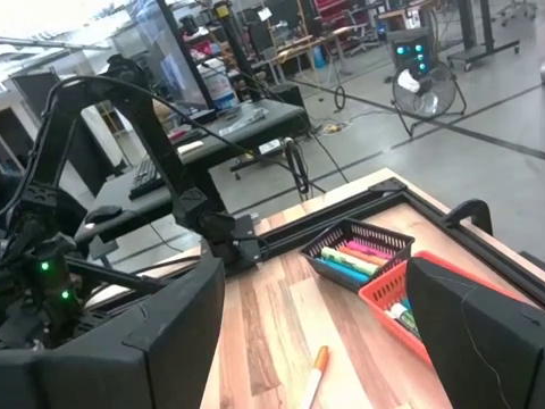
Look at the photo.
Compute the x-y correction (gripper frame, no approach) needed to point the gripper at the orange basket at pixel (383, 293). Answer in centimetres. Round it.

Right 12 cm, down 22 cm

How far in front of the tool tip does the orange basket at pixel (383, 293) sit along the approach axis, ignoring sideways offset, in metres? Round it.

0.31 m

